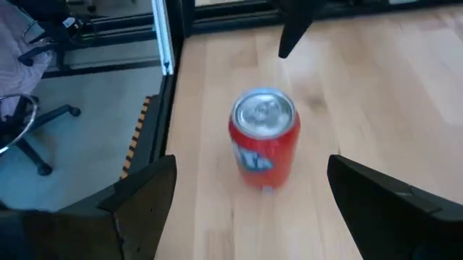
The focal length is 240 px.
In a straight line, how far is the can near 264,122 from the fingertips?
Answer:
Looks like 98 millimeters.
